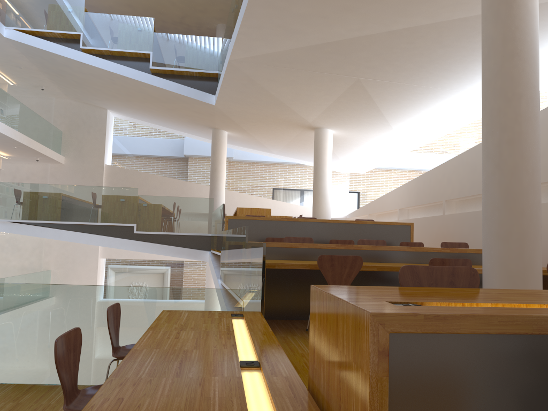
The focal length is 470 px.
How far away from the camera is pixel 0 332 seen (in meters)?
3.68

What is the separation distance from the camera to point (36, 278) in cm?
1270

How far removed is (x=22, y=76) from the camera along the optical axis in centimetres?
1248

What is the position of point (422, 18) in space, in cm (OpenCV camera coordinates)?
(168, -211, 538)

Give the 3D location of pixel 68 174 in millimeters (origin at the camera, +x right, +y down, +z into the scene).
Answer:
(-6121, -915, 14117)

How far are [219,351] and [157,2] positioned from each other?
12111mm

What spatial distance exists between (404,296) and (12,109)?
11445 millimetres

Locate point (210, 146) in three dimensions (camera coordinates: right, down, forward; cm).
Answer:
(-203, -187, 1504)

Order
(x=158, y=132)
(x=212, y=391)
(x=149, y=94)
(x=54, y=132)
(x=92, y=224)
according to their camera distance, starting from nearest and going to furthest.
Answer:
1. (x=212, y=391)
2. (x=92, y=224)
3. (x=149, y=94)
4. (x=54, y=132)
5. (x=158, y=132)

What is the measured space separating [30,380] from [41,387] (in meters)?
0.13

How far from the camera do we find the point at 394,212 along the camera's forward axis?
1159 cm

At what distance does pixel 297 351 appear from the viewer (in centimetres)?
341

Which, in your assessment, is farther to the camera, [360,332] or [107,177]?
[107,177]

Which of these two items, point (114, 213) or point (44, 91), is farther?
point (44, 91)

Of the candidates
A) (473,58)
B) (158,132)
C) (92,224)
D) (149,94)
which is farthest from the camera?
(158,132)

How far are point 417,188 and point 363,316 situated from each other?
9.02 metres

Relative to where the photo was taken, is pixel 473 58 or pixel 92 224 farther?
pixel 92 224

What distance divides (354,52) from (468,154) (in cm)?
279

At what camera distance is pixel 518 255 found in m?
3.60

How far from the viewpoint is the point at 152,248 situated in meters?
10.0

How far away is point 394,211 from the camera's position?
11.6 metres

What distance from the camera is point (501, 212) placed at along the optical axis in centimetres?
368

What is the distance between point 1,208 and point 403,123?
8.38 metres
